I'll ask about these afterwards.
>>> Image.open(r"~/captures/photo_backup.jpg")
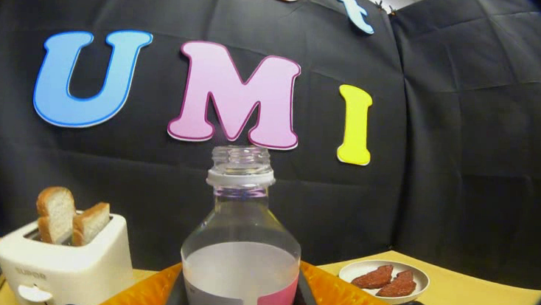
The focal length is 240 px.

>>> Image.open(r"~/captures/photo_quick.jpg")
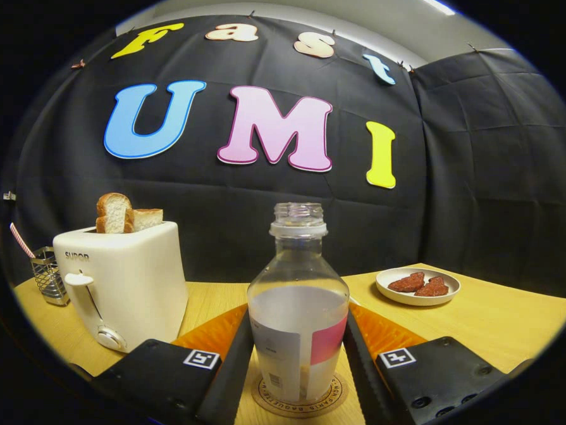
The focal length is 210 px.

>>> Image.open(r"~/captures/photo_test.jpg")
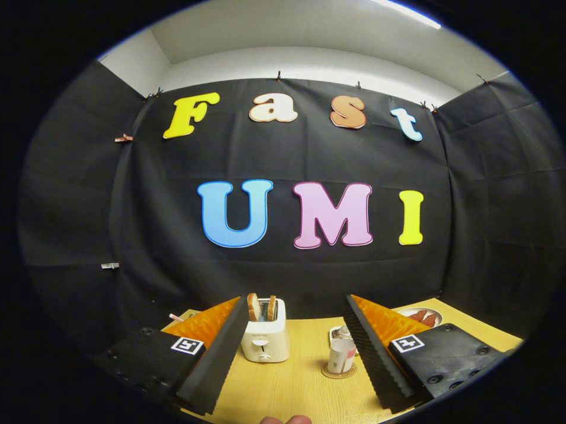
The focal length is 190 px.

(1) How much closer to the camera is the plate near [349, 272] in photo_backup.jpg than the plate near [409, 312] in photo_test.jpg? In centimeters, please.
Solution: 9.1
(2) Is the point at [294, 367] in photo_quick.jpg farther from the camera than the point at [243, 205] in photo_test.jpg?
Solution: nope
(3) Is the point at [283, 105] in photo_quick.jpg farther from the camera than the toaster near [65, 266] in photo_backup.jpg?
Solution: yep
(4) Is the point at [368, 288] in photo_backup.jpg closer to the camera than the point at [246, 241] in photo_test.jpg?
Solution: yep
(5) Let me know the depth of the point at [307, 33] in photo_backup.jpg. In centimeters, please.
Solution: 72.4
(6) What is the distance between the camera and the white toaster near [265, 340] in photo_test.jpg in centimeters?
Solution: 34.8
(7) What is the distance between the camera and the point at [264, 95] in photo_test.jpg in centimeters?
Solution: 81.9
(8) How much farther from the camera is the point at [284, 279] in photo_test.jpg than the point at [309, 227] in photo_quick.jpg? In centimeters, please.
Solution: 61.0
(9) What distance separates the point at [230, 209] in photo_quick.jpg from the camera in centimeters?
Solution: 51.1
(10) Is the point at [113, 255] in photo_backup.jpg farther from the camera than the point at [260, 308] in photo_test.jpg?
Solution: nope
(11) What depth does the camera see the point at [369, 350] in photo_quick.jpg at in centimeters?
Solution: 7.2
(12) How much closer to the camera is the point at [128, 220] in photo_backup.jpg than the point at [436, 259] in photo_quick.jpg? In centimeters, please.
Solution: 34.0
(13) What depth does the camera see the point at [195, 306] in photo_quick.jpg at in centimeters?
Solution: 30.6
